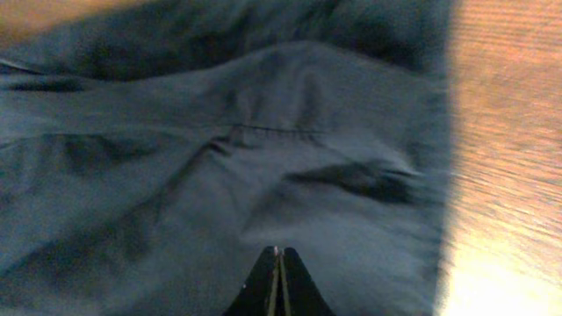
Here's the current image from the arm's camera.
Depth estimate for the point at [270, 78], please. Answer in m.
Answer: 0.16 m
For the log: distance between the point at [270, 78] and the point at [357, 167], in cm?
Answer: 7 cm
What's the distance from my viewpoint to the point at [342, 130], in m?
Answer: 0.15 m
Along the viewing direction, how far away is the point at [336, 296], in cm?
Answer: 16 cm
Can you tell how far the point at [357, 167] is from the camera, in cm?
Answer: 15 cm
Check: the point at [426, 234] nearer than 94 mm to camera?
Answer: no
